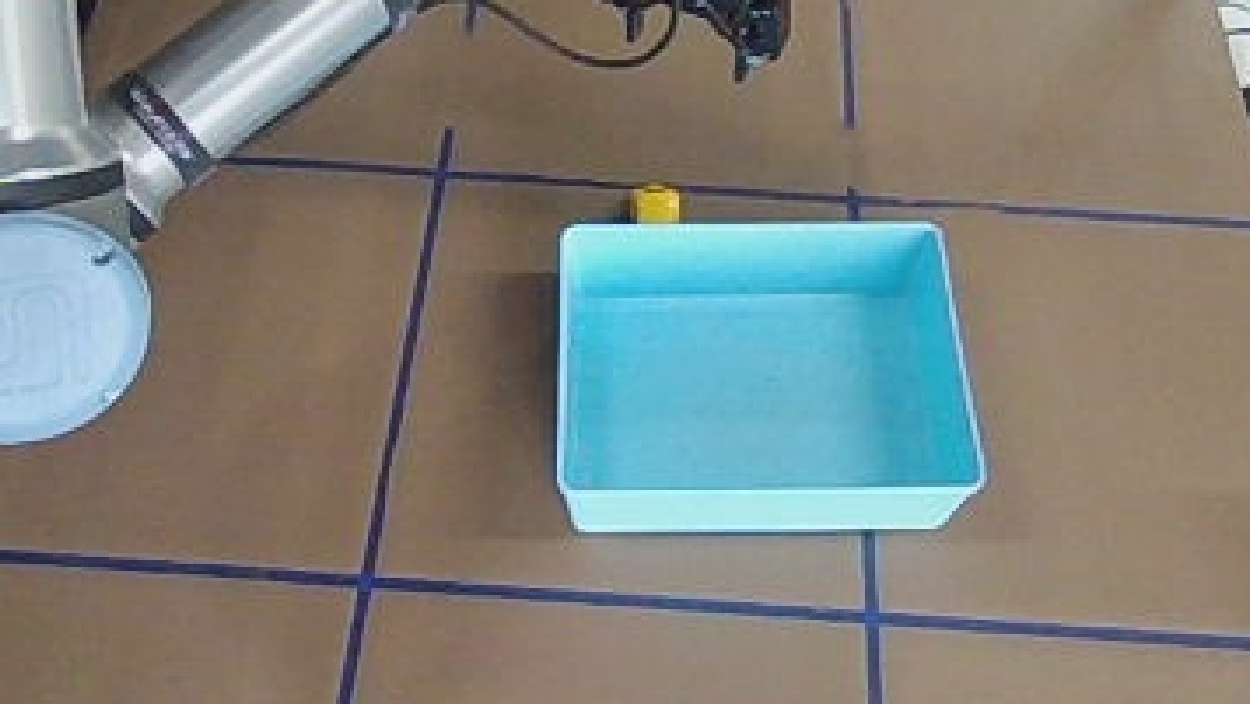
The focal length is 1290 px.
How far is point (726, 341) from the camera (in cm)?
114.4
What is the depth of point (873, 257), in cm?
114.0
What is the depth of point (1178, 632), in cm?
100.4
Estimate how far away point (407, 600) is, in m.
1.014
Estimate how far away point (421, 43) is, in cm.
135.4
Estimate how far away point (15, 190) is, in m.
0.592
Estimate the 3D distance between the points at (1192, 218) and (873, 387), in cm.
37.2
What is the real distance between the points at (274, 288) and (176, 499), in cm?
20.9
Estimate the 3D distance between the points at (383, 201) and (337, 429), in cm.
23.7
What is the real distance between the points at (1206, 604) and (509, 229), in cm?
66.7
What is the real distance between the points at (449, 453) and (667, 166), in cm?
35.7
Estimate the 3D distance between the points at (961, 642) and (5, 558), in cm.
75.8
